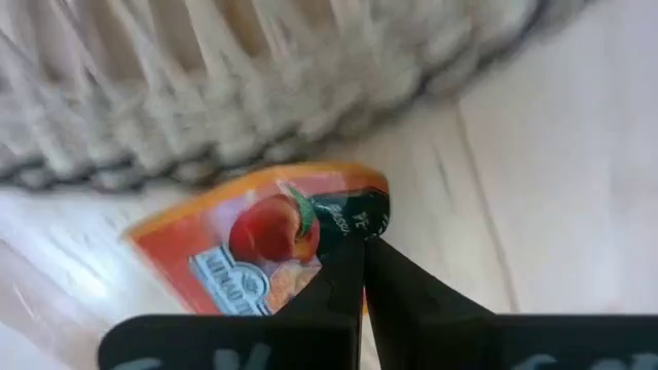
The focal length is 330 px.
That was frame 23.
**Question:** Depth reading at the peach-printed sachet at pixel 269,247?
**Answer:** 10.3cm

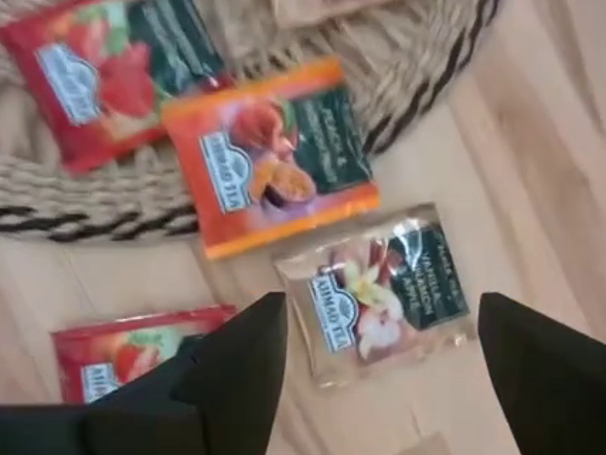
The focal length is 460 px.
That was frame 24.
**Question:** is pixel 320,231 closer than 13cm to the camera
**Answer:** no

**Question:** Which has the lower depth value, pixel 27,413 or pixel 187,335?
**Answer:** pixel 27,413

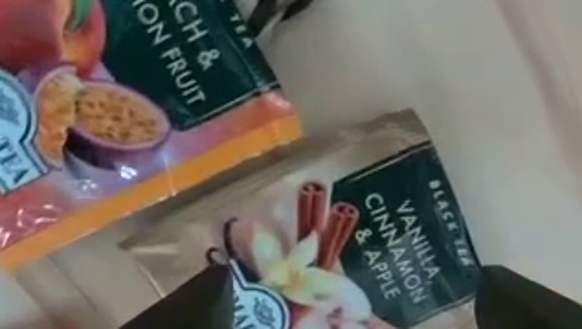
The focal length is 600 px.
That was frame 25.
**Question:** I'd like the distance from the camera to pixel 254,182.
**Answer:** 14.0cm

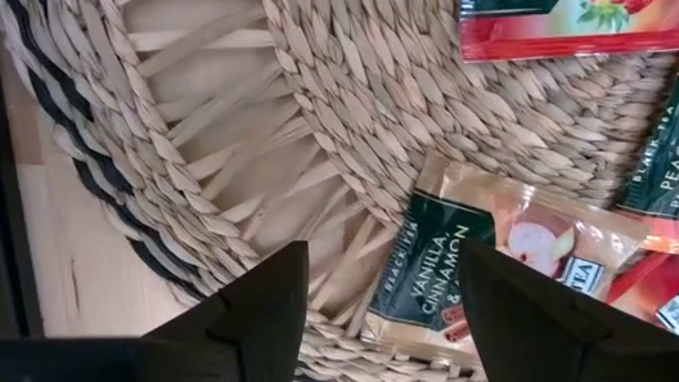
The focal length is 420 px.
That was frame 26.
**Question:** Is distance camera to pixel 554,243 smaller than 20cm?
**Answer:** yes

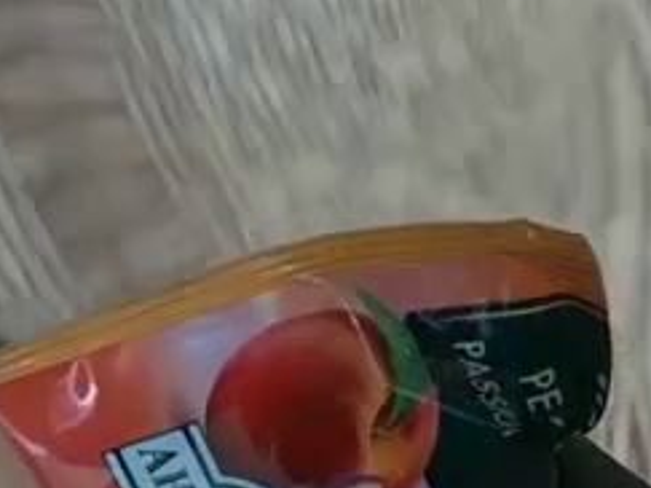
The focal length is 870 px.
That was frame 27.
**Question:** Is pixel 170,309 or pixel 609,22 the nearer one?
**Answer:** pixel 170,309

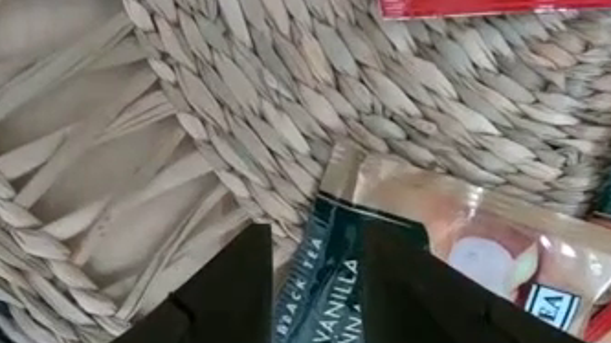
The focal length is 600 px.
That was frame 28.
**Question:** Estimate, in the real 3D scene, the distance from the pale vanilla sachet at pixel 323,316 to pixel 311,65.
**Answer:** 5.5cm

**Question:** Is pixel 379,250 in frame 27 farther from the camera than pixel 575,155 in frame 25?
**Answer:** no

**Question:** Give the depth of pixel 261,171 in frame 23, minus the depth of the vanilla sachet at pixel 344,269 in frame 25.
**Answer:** -5.6cm

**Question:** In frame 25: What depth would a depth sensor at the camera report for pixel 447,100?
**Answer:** 14.0cm

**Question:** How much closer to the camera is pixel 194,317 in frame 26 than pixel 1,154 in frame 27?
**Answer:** 16.8cm

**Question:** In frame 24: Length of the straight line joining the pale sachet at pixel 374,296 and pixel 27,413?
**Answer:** 17.3cm

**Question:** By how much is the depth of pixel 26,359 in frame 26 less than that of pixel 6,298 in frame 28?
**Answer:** 8.5cm

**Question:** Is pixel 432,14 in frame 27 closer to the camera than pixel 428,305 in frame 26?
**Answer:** no

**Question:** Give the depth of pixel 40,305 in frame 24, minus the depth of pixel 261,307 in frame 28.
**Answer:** 12.0cm

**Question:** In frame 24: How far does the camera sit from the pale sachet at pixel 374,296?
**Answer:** 20.2cm

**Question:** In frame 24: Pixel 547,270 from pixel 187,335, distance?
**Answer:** 16.5cm

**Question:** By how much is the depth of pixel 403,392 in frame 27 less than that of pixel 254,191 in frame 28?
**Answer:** 2.3cm

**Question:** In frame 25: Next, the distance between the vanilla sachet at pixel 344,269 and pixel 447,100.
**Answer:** 4.8cm

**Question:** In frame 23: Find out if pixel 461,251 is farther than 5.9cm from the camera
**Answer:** yes

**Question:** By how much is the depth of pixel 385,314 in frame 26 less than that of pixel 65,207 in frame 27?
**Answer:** 10.1cm

